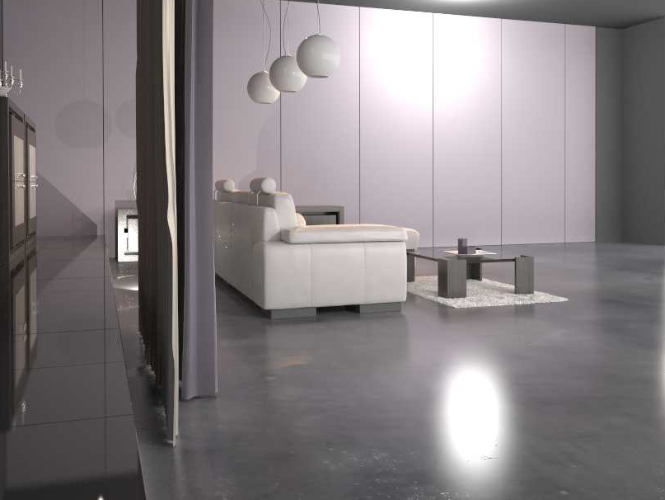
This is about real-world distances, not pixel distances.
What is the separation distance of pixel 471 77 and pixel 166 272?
7.66 meters

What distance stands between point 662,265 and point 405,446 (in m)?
5.81

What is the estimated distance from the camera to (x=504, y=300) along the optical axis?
16.4 feet

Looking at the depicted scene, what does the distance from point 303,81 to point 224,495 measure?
4292 millimetres

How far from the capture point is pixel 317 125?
8.77m

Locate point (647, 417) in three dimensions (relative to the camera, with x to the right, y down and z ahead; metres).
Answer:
(1.09, 0.58, 2.55)

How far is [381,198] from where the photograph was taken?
9.10 m

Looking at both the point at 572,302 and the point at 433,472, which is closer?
the point at 433,472

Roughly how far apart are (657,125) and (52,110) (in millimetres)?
7523

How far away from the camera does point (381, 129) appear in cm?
902

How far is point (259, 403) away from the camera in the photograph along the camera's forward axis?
276 centimetres

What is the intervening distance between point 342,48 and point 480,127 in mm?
2127

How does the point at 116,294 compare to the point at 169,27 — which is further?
the point at 116,294

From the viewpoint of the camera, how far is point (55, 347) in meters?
2.34

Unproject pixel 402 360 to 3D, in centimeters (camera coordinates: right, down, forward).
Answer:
(32, 51, 339)

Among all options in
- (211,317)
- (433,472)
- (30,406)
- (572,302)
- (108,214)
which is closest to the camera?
(30,406)

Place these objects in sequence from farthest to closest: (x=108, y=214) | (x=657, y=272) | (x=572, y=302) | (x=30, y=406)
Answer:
(x=108, y=214), (x=657, y=272), (x=572, y=302), (x=30, y=406)

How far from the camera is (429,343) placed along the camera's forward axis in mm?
3745

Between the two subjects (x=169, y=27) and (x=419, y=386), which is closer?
(x=169, y=27)

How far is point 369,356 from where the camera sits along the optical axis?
3489 millimetres

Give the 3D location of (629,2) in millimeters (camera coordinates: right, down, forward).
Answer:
(3599, -2979, 8532)

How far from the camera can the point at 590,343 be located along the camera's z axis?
371 cm

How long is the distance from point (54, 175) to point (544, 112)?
20.4 ft
